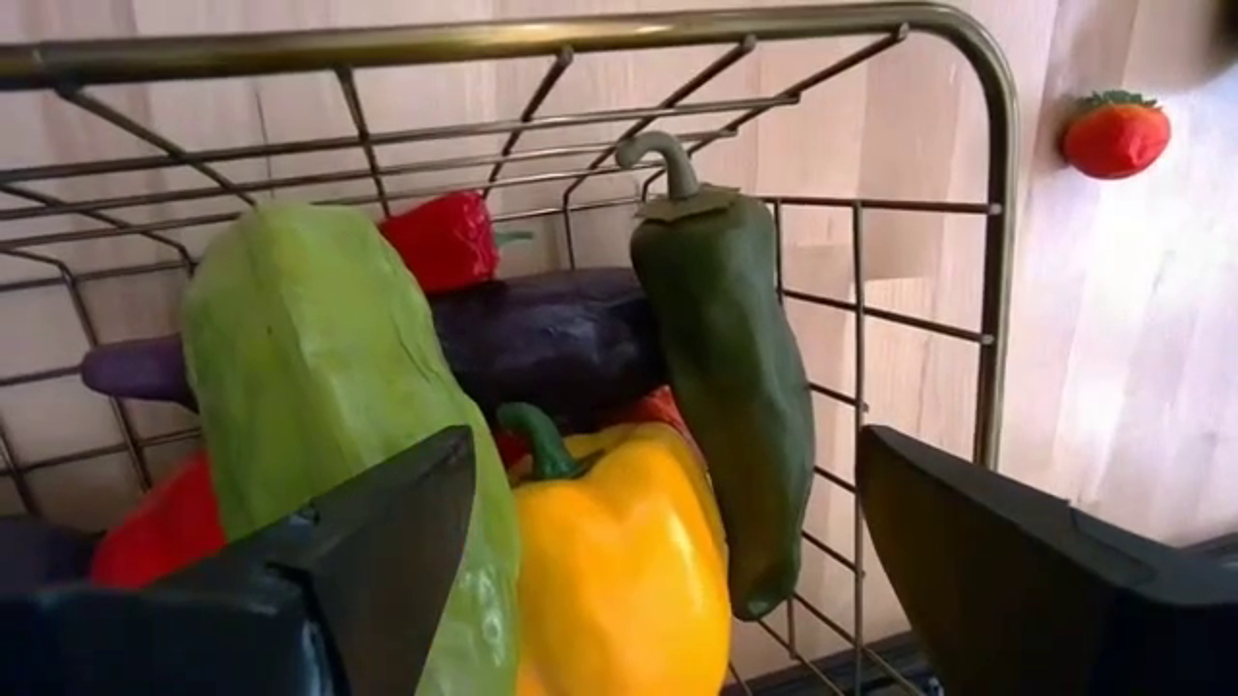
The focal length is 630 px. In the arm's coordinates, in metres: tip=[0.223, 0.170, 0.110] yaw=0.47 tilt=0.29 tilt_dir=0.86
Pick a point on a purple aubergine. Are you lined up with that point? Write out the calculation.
Purple aubergine: at (548, 337)
Going straight down, the gripper lands at: (581, 344)
Offset right in the picture ~ -0.010 m
Offset up in the picture ~ 0.003 m
Picture right, in the arm's axes = (cos(yaw), sin(yaw)) = (cos(0.47), sin(0.47)) = (0.892, 0.453)
Picture up, in the arm's axes = (-sin(yaw), cos(yaw)) = (-0.453, 0.892)
Move = offset right * picture right + offset up * picture up = -0.010 * (0.892, 0.453) + 0.003 * (-0.453, 0.892) = (-0.010, -0.002) m
Goal = tip + move = (0.223, 0.170) + (-0.010, -0.002) = (0.213, 0.168) m
Length of the move = sqrt((-0.010)**2 + (-0.002)**2) = 0.010 m
Lined up (within 0.02 m)? 0.010 < 0.02, so yes
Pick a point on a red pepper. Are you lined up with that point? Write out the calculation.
Red pepper: at (445, 240)
Going straight down, the gripper lands at: (581, 344)
Offset right in the picture ~ -0.037 m
Offset up in the picture ~ 0.029 m
Picture right, in the arm's axes = (cos(yaw), sin(yaw)) = (cos(0.47), sin(0.47)) = (0.892, 0.453)
Picture up, in the arm's axes = (-sin(yaw), cos(yaw)) = (-0.453, 0.892)
Move = offset right * picture right + offset up * picture up = -0.037 * (0.892, 0.453) + 0.029 * (-0.453, 0.892) = (-0.046, 0.009) m
Goal = tip + move = (0.223, 0.170) + (-0.046, 0.009) = (0.177, 0.179) m
Length of the move = sqrt((-0.046)**2 + 0.009**2) = 0.047 m
Lined up (within 0.02 m)? 0.047 >= 0.02, so no
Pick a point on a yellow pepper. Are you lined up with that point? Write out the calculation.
Yellow pepper: at (621, 590)
Going straight down, the gripper lands at: (581, 344)
Offset right in the picture ~ -0.003 m
Offset up in the picture ~ -0.044 m
Picture right, in the arm's axes = (cos(yaw), sin(yaw)) = (cos(0.47), sin(0.47)) = (0.892, 0.453)
Picture up, in the arm's axes = (-sin(yaw), cos(yaw)) = (-0.453, 0.892)
Move = offset right * picture right + offset up * picture up = -0.003 * (0.892, 0.453) + (-0.044) * (-0.453, 0.892) = (0.017, -0.041) m
Goal = tip + move = (0.223, 0.170) + (0.017, -0.041) = (0.240, 0.129) m
Length of the move = sqrt(0.017**2 + (-0.041)**2) = 0.044 m
Lined up (within 0.02 m)? 0.044 >= 0.02, so no
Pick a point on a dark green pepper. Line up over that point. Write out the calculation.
Dark green pepper: at (703, 240)
Going straight down, the gripper lands at: (581, 344)
Offset right in the picture ~ 0.021 m
Offset up in the picture ~ 0.033 m
Picture right, in the arm's axes = (cos(yaw), sin(yaw)) = (cos(0.47), sin(0.47)) = (0.892, 0.453)
Picture up, in the arm's axes = (-sin(yaw), cos(yaw)) = (-0.453, 0.892)
Move = offset right * picture right + offset up * picture up = 0.021 * (0.892, 0.453) + 0.033 * (-0.453, 0.892) = (0.004, 0.039) m
Goal = tip + move = (0.223, 0.170) + (0.004, 0.039) = (0.227, 0.209) m
Length of the move = sqrt(0.004**2 + 0.039**2) = 0.039 m
Lined up before the move (within 0.02 m)? 0.039 >= 0.02, so no
